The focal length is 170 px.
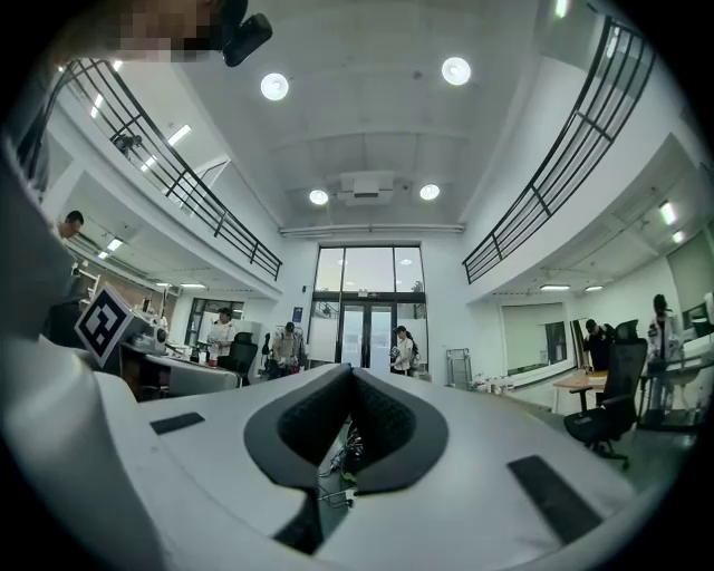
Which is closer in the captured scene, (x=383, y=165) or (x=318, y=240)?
(x=383, y=165)

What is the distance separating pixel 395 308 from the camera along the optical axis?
461.6 cm

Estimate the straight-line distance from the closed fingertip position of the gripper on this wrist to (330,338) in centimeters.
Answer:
471.8

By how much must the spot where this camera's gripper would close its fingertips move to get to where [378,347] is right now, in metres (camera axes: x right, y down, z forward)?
(0.734, 1.649, 4.201)

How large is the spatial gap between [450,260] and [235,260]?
559.5 centimetres

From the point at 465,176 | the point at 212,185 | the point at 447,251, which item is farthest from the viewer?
the point at 447,251

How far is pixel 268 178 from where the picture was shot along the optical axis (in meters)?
4.123

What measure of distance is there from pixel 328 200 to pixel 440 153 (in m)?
3.280

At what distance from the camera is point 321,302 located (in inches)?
194.93

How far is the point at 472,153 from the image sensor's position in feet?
9.825

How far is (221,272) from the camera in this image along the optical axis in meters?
3.114

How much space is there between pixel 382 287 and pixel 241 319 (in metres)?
4.512

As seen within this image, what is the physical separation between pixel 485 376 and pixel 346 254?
5.335 metres

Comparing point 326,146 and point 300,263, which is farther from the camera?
point 300,263

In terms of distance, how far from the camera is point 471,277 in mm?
4107

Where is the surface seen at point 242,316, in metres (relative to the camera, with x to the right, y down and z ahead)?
(-3.474, 1.038, 4.801)

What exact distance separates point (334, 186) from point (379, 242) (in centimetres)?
224.0

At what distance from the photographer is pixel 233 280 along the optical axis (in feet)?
11.757

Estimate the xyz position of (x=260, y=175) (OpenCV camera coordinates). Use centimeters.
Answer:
(-246.7, -293.9, 379.1)

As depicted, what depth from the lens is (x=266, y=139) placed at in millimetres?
3248

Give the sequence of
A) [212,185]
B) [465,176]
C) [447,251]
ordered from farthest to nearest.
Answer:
[447,251], [465,176], [212,185]

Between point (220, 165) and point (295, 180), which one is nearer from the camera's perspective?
point (220, 165)

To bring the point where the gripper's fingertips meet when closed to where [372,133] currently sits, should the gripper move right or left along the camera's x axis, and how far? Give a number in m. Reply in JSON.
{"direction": "right", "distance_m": 0.502}

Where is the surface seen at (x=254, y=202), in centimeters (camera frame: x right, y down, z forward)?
(-260.1, -219.7, 392.9)

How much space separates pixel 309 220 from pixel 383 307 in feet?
12.424

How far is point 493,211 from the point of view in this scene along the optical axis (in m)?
2.965

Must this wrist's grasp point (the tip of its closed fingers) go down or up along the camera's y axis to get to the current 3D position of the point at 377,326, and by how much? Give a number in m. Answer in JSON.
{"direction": "down", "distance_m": 1.113}
